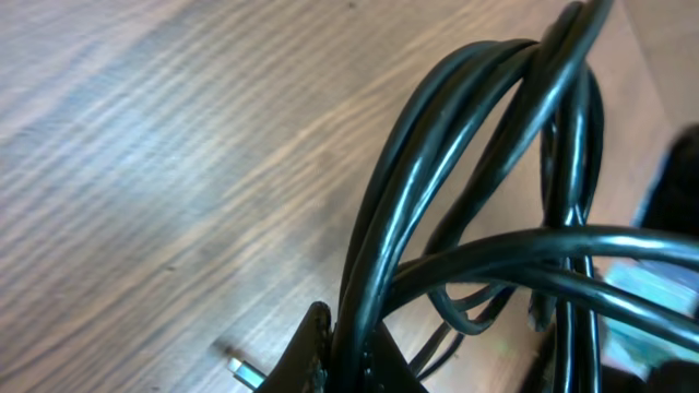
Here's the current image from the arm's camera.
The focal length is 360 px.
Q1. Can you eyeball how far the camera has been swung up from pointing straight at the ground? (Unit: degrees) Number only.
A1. 30

